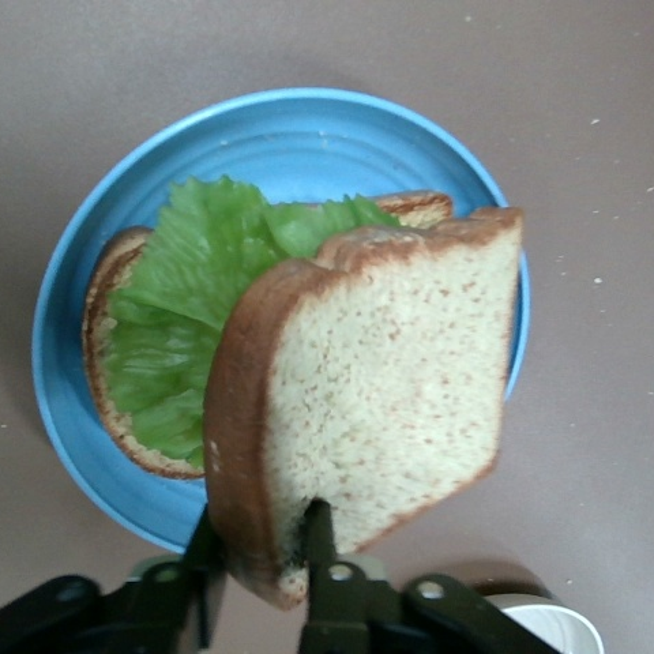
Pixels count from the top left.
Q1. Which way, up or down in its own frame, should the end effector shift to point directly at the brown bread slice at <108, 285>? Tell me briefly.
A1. It's up.

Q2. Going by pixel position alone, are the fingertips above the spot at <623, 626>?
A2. Yes.

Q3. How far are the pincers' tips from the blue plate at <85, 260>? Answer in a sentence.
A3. Measured from the fingertips, the blue plate at <85, 260> is 11 cm away.

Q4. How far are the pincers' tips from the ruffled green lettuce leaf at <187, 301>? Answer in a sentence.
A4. Measured from the fingertips, the ruffled green lettuce leaf at <187, 301> is 8 cm away.

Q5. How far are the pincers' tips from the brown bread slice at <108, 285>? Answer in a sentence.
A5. Measured from the fingertips, the brown bread slice at <108, 285> is 10 cm away.

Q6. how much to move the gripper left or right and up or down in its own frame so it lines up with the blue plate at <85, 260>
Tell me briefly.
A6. Move 6 cm left and 9 cm up.

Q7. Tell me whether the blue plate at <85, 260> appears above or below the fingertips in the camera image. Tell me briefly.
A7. The blue plate at <85, 260> appears above the fingertips in the camera image.

